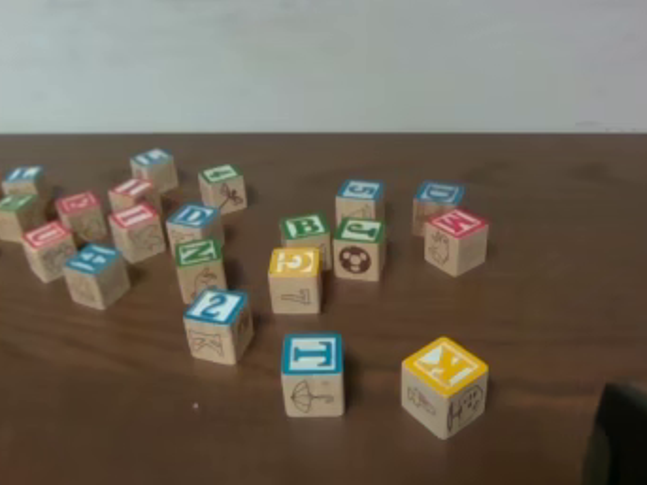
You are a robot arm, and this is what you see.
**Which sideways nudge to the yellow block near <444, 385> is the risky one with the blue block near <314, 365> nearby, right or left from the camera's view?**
left

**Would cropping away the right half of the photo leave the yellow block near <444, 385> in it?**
no

